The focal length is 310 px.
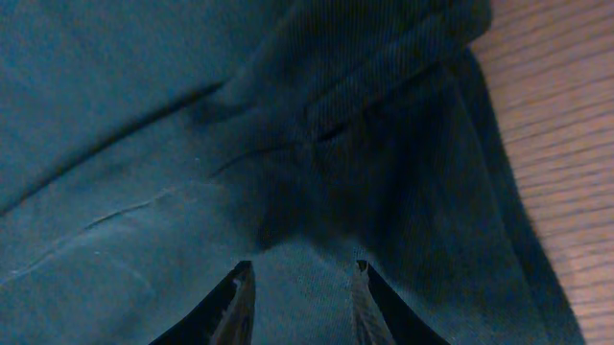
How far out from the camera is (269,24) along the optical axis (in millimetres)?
101

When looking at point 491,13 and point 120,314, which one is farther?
point 120,314

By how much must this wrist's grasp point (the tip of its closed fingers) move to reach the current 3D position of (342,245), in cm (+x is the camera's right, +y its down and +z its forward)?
(1.4, -0.8, 1.9)

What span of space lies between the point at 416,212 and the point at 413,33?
0.188 feet

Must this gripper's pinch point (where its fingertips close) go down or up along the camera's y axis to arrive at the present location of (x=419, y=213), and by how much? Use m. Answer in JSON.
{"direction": "up", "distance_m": 0.021}

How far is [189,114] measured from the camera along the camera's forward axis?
11.3 centimetres

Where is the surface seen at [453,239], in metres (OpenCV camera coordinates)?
(0.051, 0.023, 0.106)

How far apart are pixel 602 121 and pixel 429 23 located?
58 mm

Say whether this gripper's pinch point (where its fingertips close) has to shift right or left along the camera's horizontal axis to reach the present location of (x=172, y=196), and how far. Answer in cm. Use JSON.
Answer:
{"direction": "left", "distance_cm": 5.1}

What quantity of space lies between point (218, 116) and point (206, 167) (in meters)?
0.020

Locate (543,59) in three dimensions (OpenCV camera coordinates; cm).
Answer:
(7.0, -3.2, 9.0)

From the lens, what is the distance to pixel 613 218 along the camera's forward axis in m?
0.096

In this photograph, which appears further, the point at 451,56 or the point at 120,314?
the point at 120,314

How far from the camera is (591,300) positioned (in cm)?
10.4

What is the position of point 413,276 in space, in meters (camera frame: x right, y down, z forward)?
(0.039, 0.038, 0.112)

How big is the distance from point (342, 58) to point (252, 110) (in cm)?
3.5

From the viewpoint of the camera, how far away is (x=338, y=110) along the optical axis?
10.3cm

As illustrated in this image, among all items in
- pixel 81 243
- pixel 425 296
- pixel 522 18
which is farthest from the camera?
pixel 81 243

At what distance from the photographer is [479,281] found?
0.351 feet

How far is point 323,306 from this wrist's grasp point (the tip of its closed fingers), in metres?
0.033

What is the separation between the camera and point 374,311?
7.2cm

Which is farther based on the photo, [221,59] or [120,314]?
[120,314]

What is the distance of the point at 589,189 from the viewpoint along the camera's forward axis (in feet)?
0.314

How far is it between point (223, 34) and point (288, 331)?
0.380 ft

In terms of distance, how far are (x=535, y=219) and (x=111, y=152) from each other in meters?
0.155

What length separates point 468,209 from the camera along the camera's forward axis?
0.336 ft

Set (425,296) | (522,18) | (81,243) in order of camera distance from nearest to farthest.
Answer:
(522,18)
(425,296)
(81,243)
